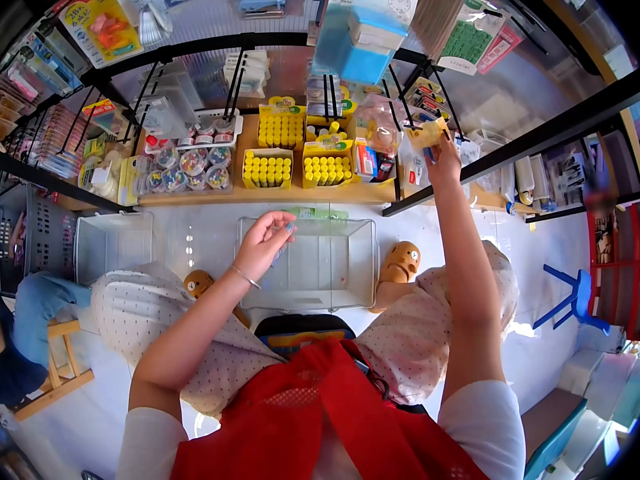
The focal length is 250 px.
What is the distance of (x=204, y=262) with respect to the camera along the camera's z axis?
0.761m

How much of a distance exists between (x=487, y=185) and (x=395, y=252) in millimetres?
464

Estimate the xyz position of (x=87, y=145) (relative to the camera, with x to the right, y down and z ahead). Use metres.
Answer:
(-0.814, -0.340, 0.525)

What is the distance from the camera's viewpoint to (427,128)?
402 millimetres

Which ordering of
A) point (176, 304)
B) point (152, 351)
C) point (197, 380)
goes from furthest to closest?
point (176, 304), point (197, 380), point (152, 351)

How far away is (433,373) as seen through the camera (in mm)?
355

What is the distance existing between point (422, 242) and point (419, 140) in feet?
1.526

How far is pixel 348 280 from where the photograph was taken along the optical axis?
0.776m

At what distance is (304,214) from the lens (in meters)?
0.724

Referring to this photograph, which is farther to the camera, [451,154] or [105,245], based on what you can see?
[105,245]

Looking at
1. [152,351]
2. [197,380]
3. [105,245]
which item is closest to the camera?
[152,351]

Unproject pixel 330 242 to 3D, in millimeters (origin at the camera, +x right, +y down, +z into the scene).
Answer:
(34, 9, 779)

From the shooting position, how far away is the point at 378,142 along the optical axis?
1.440ft

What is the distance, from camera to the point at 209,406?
1.117 feet

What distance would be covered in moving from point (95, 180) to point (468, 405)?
973mm

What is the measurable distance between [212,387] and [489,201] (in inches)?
39.94

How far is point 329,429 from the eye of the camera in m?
0.198

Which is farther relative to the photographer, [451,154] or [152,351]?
[451,154]

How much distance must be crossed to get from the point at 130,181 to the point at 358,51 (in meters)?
0.745

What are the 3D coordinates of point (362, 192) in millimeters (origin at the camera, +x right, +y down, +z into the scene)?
(122, -136, 695)

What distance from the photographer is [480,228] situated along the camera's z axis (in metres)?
0.897

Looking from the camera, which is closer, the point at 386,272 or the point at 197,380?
the point at 197,380

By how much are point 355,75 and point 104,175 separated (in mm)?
742
